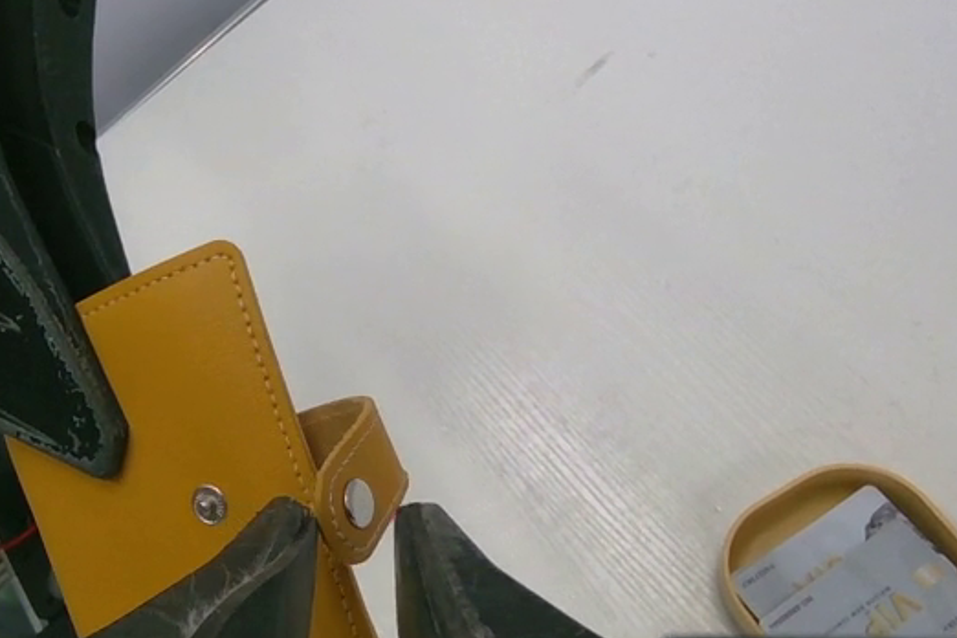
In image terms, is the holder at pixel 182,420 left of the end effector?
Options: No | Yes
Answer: Yes
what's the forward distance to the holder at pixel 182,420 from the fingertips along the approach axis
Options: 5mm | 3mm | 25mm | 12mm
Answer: 25mm
